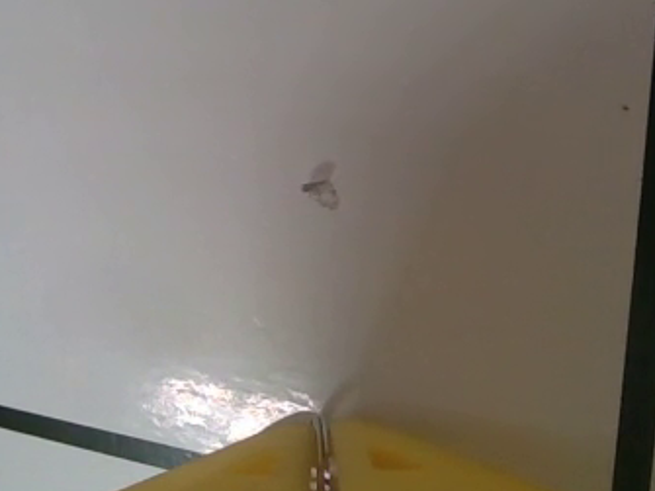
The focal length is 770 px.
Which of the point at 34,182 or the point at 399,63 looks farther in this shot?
the point at 34,182

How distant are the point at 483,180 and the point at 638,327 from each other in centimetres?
2.3

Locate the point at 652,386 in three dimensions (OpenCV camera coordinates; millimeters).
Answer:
(36, 15, 87)

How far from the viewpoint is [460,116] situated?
3.38 inches

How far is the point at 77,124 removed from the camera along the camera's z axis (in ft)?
0.341

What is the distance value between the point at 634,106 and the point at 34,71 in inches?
3.03

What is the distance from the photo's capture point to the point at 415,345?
3.77 inches

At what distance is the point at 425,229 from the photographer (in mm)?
91

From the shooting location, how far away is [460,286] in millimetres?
91

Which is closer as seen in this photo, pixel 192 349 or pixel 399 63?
pixel 399 63

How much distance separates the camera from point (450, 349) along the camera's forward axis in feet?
0.309

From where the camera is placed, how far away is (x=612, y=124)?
81mm

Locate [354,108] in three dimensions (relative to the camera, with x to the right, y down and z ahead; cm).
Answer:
(0.3, -1.6, 9.0)

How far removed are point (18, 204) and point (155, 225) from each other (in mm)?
23

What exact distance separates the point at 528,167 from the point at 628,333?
21 mm

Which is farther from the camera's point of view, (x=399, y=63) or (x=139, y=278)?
(x=139, y=278)

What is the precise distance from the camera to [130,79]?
0.325 feet

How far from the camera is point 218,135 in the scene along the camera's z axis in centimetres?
9.7

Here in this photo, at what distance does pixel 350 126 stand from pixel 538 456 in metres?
0.045

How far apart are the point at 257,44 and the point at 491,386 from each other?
0.162 ft

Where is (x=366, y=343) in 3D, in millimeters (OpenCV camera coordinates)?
(5, 12, 98)
